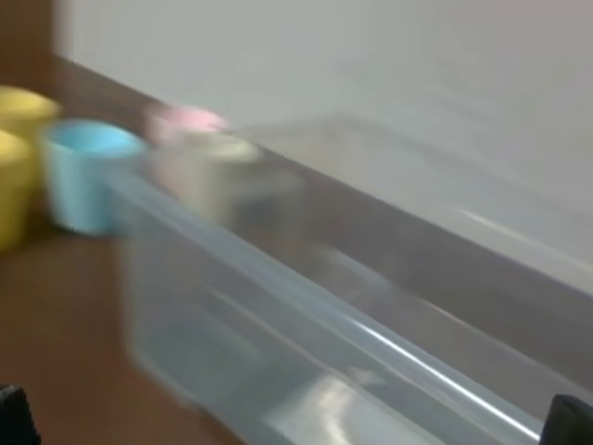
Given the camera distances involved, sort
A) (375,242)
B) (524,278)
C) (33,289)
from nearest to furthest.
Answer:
(33,289)
(524,278)
(375,242)

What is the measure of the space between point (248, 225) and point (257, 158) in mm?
51

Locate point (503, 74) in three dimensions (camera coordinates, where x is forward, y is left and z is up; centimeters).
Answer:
(55.2, -21.0, 15.0)

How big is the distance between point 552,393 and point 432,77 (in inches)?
13.92

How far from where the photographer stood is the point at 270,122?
77.0 cm

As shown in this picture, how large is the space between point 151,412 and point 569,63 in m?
0.48

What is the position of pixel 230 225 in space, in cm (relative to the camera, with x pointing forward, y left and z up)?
(38.0, 4.7, -0.3)

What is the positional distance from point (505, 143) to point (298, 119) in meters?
0.28

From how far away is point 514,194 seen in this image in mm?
573

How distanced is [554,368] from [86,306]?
369 millimetres

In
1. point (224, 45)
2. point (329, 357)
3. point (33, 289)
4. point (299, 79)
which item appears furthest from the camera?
point (224, 45)

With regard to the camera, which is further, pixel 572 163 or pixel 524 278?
pixel 572 163

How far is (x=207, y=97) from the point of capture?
843mm

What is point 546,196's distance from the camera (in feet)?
1.81

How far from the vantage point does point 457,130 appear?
59.7cm

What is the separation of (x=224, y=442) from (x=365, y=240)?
250 millimetres

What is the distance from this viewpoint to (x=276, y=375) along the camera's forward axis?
28.7 cm

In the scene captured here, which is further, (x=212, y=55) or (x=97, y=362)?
(x=212, y=55)

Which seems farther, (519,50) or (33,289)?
(519,50)

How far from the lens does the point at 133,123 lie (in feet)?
2.61

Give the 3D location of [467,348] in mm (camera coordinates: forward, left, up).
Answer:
(434, -139, -103)

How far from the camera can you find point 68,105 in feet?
2.69

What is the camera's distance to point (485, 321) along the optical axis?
0.46 m
